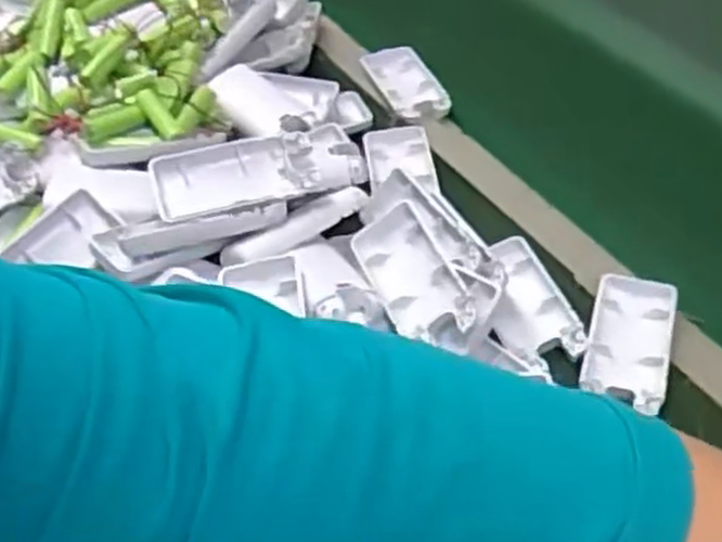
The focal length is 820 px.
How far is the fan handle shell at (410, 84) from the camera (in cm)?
66.0
